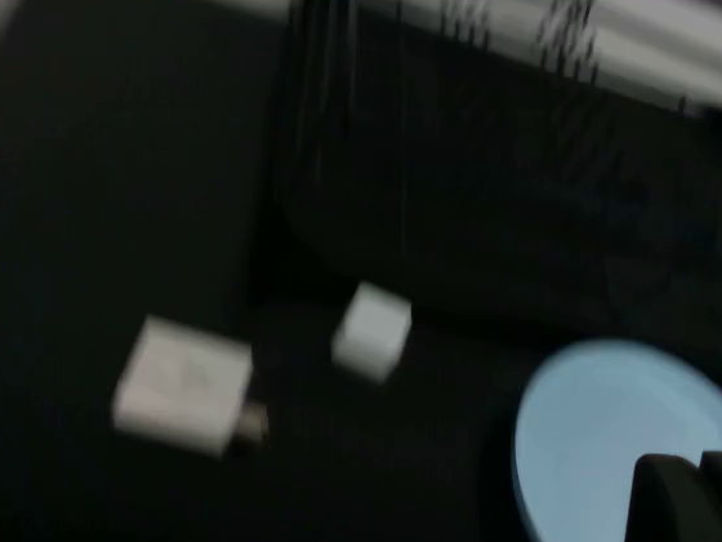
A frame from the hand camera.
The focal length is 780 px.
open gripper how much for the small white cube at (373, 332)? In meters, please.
around 0.040 meters
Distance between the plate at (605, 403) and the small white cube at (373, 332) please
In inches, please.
around 6.7 inches
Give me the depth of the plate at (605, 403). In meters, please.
around 0.521 meters
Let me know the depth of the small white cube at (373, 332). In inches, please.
around 18.4 inches
